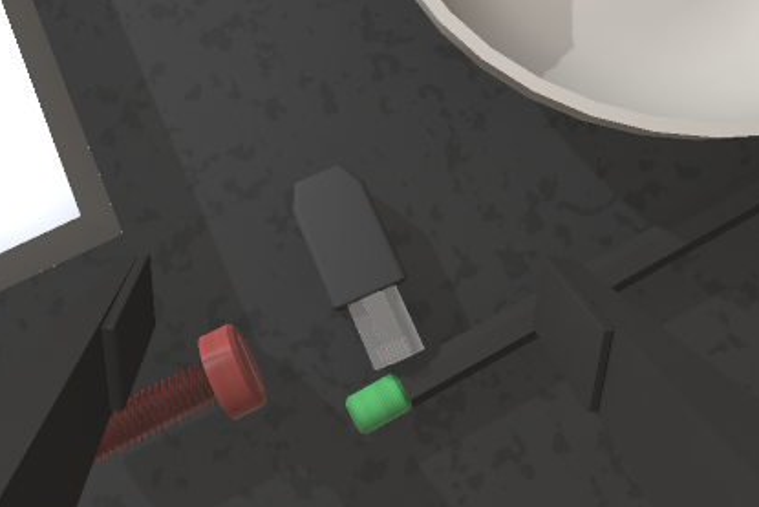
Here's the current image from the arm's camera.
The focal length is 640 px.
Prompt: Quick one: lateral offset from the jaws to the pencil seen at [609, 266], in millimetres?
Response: Right by 59 mm.

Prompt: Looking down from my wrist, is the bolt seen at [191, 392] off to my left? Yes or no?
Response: Yes.

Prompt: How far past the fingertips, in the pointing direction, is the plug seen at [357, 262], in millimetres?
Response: 15 mm.

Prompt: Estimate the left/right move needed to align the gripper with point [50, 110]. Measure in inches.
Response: Left by 2.6 in.

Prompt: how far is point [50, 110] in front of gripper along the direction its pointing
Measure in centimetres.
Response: 3.2 cm.

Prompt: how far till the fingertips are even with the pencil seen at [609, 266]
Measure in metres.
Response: 0.014 m.

